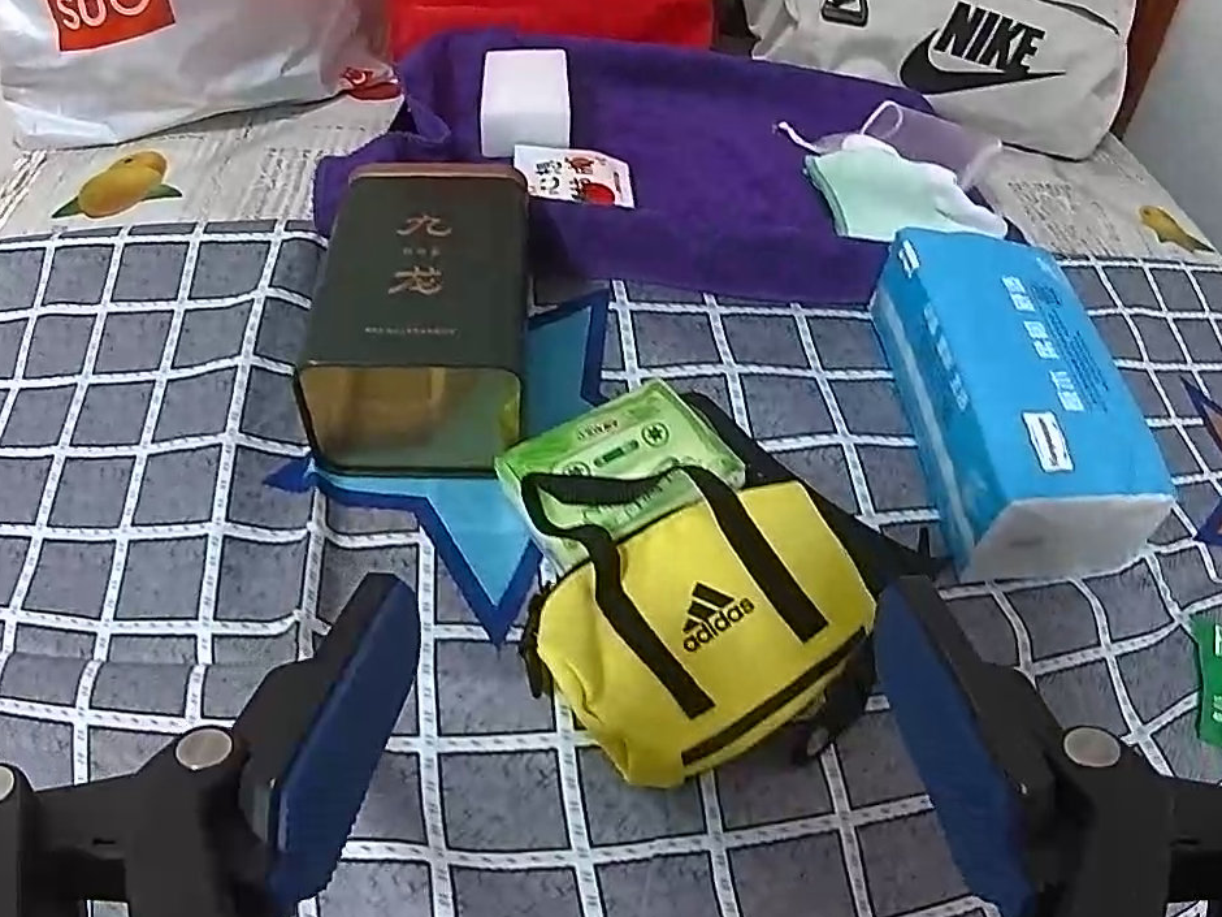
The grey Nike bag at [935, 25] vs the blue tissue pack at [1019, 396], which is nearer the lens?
the blue tissue pack
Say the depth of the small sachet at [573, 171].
~42.0 cm
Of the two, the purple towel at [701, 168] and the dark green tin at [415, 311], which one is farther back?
the purple towel
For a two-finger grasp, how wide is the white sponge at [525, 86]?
~5.1 cm
